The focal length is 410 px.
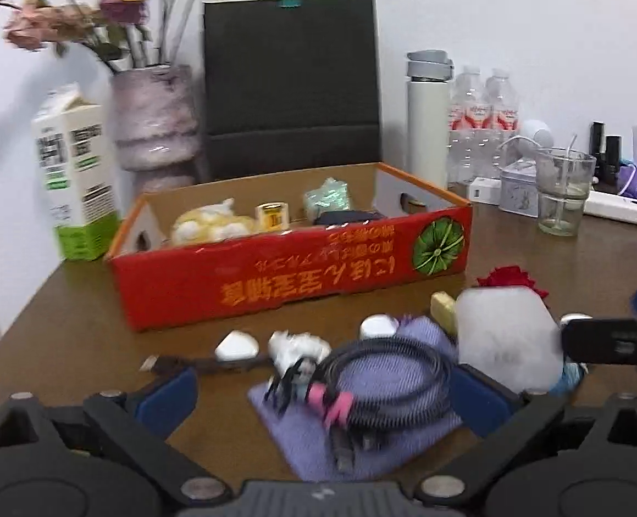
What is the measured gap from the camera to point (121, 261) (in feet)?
0.975

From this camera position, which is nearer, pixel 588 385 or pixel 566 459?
pixel 566 459

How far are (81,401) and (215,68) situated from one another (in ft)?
1.508

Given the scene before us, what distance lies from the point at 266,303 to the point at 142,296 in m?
0.106

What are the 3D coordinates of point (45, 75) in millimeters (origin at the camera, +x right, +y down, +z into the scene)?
(-484, -327, 557)

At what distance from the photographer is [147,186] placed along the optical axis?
0.566m

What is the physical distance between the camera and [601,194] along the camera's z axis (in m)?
0.563

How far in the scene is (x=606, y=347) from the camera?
0.133 metres

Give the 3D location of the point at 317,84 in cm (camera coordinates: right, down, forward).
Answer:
(-0.2, -25.0, 55.1)

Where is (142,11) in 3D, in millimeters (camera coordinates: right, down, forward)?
(-221, -311, 412)

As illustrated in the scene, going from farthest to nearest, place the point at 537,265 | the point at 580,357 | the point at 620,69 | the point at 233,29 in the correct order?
the point at 620,69, the point at 233,29, the point at 537,265, the point at 580,357

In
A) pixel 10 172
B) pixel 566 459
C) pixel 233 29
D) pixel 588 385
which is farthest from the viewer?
pixel 10 172

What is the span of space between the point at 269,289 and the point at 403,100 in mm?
499

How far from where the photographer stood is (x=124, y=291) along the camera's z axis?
30.7cm

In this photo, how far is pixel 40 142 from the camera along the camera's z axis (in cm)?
43.5

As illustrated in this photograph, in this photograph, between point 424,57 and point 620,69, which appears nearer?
point 424,57

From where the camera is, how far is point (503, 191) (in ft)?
1.884

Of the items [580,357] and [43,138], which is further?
[43,138]

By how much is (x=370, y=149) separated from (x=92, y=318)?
441mm

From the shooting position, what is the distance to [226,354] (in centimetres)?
27.8

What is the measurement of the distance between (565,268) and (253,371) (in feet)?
1.137

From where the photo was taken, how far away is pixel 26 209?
25.20 inches

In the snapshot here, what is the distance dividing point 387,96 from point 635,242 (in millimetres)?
474
